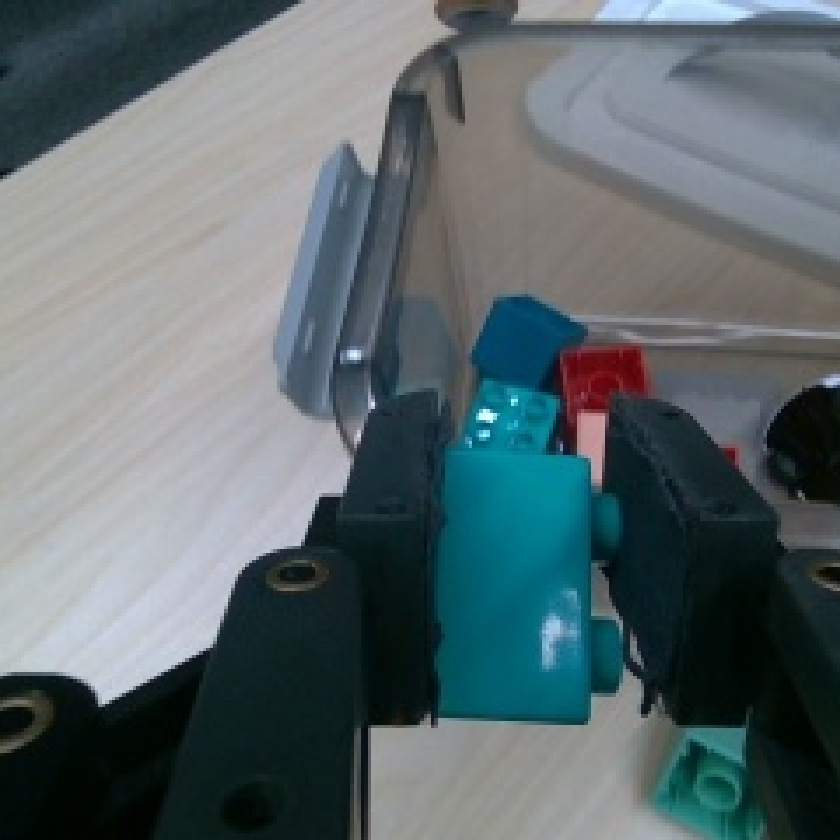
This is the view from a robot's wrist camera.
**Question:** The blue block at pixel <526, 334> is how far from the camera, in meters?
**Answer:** around 0.292 m

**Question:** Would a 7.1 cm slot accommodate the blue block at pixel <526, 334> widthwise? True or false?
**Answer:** true

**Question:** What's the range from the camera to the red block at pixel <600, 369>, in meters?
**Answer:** around 0.295 m

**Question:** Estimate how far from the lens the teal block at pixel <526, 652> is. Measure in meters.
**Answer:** around 0.090 m

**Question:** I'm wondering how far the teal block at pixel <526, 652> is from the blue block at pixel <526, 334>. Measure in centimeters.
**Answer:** around 21.2 cm

